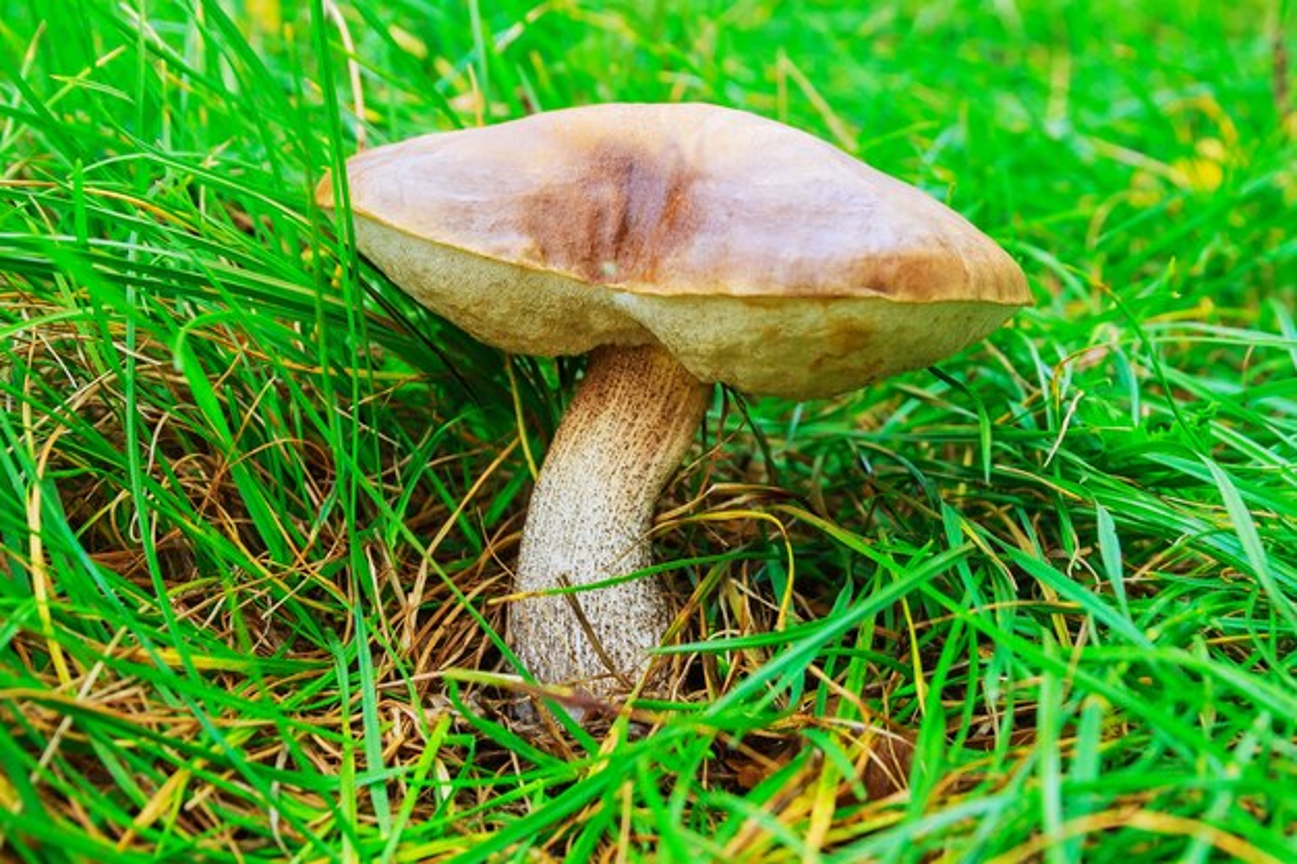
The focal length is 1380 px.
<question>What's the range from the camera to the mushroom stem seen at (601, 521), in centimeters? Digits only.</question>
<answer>24.7</answer>
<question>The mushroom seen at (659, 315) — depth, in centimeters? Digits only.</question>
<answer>21.6</answer>
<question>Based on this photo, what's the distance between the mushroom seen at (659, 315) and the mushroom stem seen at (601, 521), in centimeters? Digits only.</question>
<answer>4.7</answer>
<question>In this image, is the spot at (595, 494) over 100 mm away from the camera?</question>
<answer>yep</answer>
